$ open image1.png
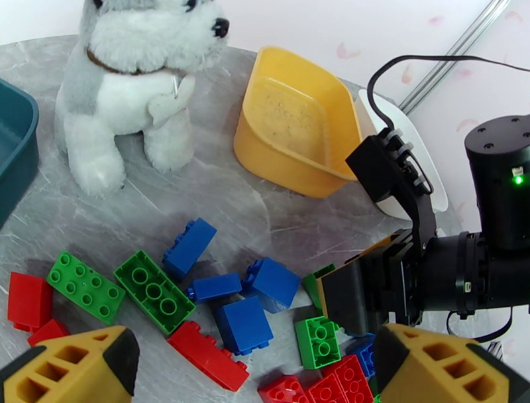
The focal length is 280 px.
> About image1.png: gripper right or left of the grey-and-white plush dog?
right
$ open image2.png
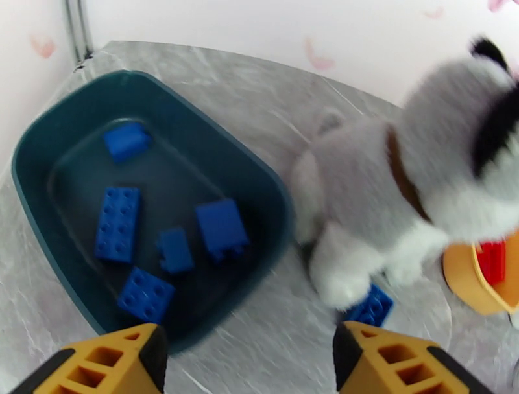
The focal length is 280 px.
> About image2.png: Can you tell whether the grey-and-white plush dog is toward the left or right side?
right
